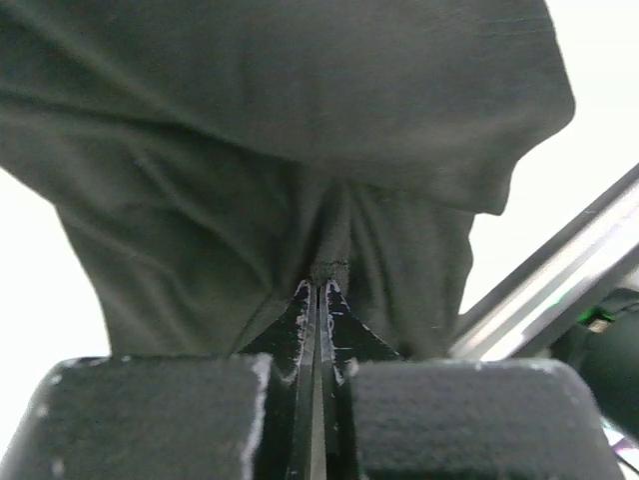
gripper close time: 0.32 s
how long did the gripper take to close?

The gripper took 0.32 s to close.

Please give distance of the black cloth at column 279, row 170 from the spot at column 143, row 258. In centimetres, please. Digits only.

5.9

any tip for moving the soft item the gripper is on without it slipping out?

Pinch a fold firmly, lift slowly

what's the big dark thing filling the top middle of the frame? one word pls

Cloth

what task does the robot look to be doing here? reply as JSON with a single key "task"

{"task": "grasping a dark cloth"}

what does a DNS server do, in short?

Translates domain names to IP addresses

